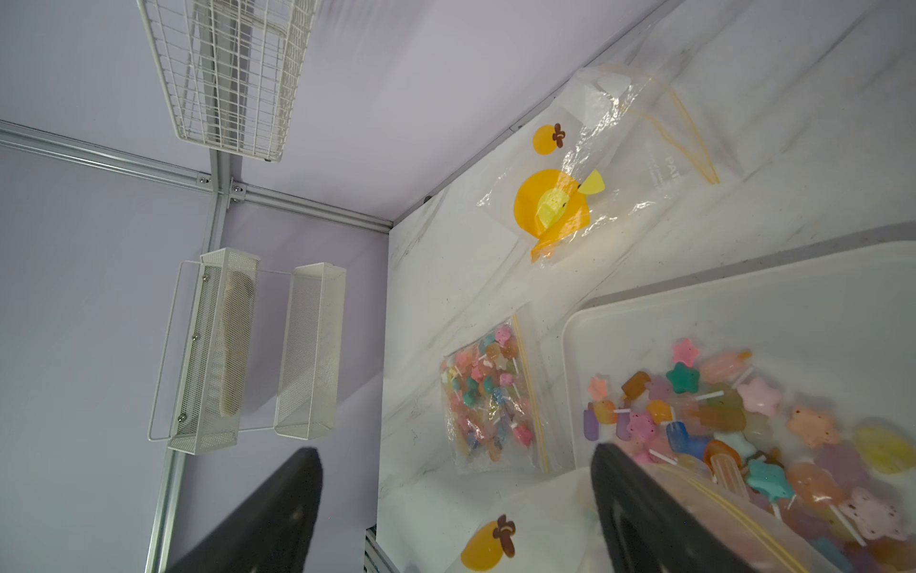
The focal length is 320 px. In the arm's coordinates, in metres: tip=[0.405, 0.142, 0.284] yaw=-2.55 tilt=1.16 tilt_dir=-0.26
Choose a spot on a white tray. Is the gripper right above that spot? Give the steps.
White tray: at (822, 315)
Where the gripper would land: (748, 419)
Gap right in the picture ≈ 0.050 m
Gap up in the picture ≈ 0.063 m
Picture right, in the arm's axes = (cos(yaw), sin(yaw)) = (cos(-2.55), sin(-2.55)) = (-0.830, -0.558)
Picture up, in the arm's axes = (-sin(yaw), cos(yaw)) = (0.558, -0.830)
Move = gap right × picture right + gap up × picture up = 0.050 × (-0.830, -0.558) + 0.063 × (0.558, -0.830) = (-0.006, -0.080) m
Goal = tip + move = (0.405, 0.142) + (-0.006, -0.080) = (0.399, 0.062) m
Distance to move = √((-0.006)² + (-0.080)²) = 0.080 m
Lined up (within 0.02 m)? 0.080 ≥ 0.02, so no
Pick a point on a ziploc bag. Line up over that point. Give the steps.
Ziploc bag: at (580, 187)
Where the gripper would land: (748, 419)
Gap right in the picture ≈ -0.079 m
Gap up in the picture ≈ 0.201 m
Picture right, in the arm's axes = (cos(yaw), sin(yaw)) = (cos(-2.55), sin(-2.55)) = (-0.830, -0.558)
Picture up, in the arm's axes = (-sin(yaw), cos(yaw)) = (0.558, -0.830)
Move = gap right × picture right + gap up × picture up = -0.079 × (-0.830, -0.558) + 0.201 × (0.558, -0.830) = (0.178, -0.123) m
Goal = tip + move = (0.405, 0.142) + (0.178, -0.123) = (0.583, 0.019) m
Distance to move = √(0.178² + (-0.123)²) = 0.216 m
Lined up before moving (within 0.02 m)? 0.216 ≥ 0.02, so no
